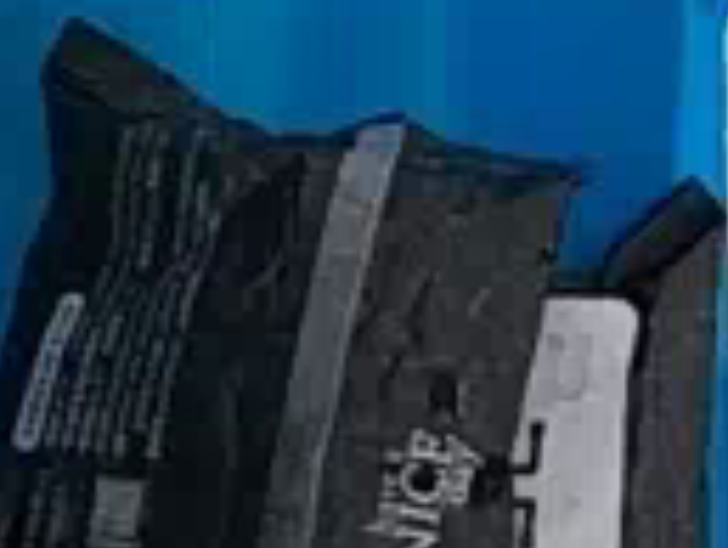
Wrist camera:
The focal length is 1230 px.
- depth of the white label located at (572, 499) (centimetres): 19.0
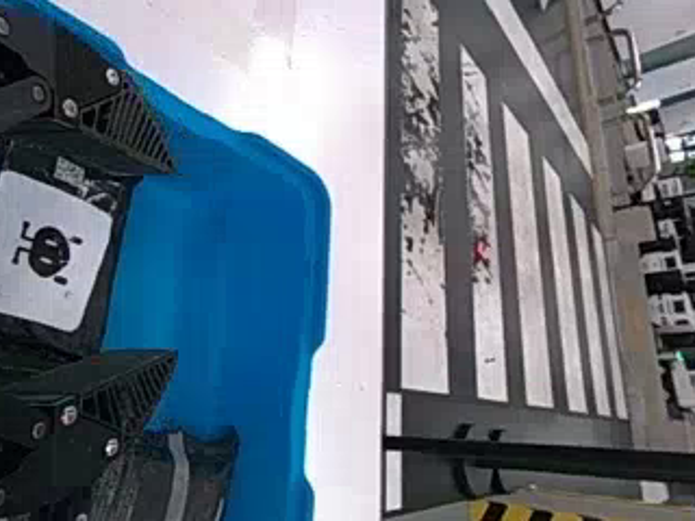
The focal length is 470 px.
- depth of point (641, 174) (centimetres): 696.5
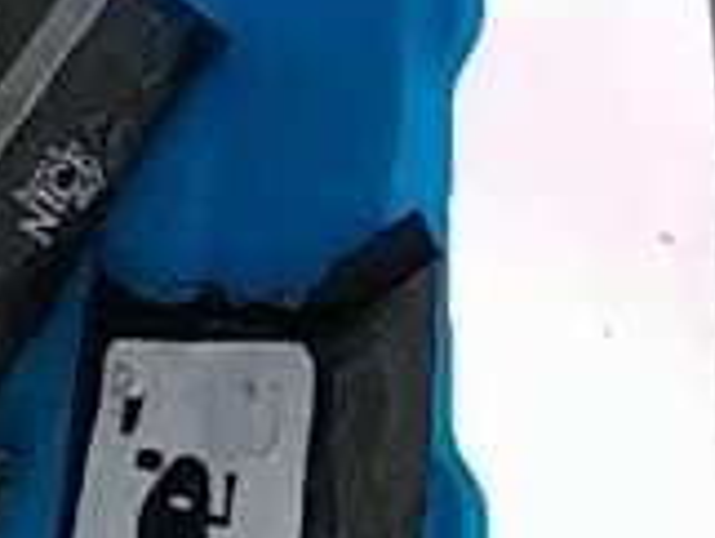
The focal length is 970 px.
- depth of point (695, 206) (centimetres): 33.9
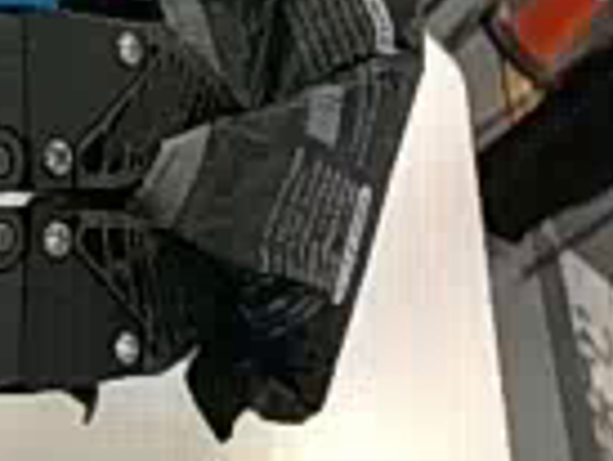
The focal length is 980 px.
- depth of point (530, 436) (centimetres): 215.7
